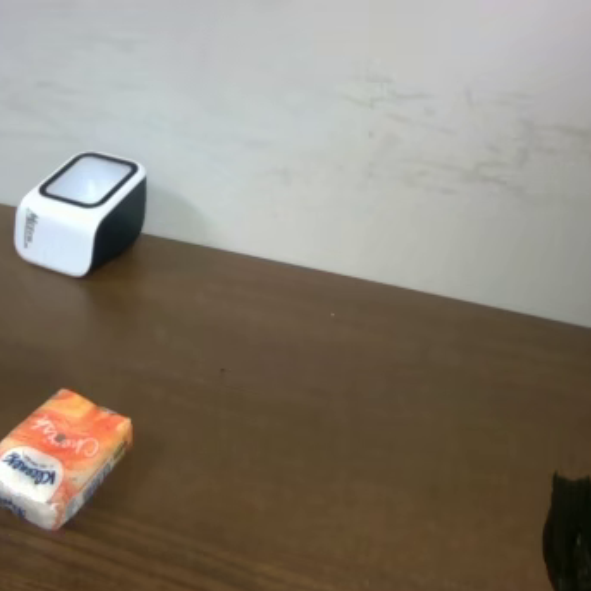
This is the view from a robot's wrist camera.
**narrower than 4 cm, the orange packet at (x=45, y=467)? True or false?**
false

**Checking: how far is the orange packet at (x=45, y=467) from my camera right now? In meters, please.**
0.292

